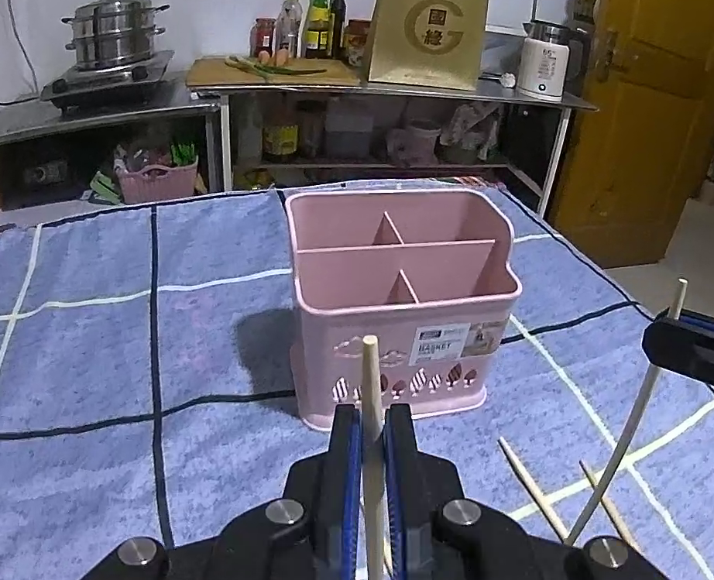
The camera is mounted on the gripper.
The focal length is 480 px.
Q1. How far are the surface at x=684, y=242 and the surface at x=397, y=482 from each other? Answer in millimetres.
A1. 2792

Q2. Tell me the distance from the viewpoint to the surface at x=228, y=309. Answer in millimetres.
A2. 429

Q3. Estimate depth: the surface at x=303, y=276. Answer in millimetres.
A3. 307

